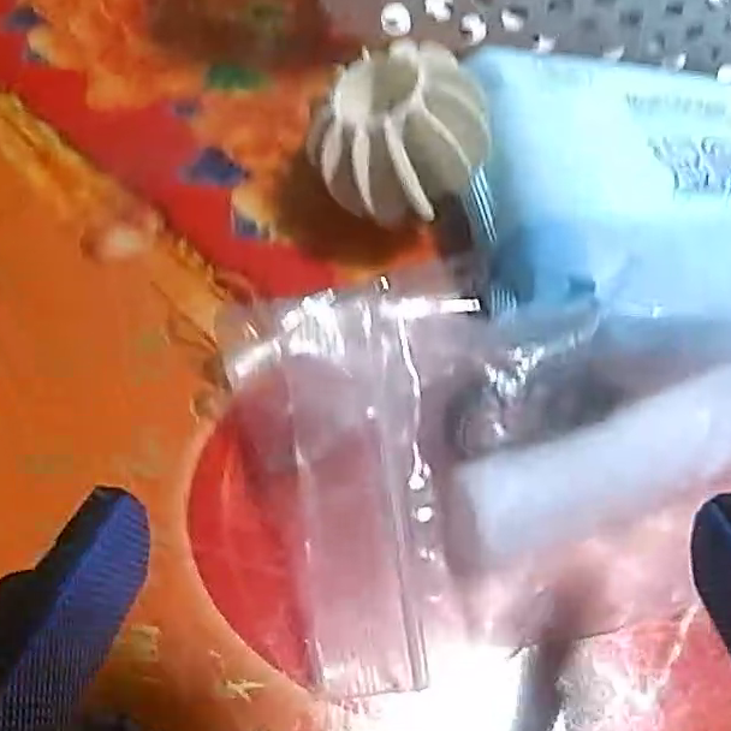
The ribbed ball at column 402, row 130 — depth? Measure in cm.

From where the picture was taken, the ribbed ball at column 402, row 130 is about 16 cm away.

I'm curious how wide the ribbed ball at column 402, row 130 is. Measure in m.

The ribbed ball at column 402, row 130 has a width of 0.04 m.

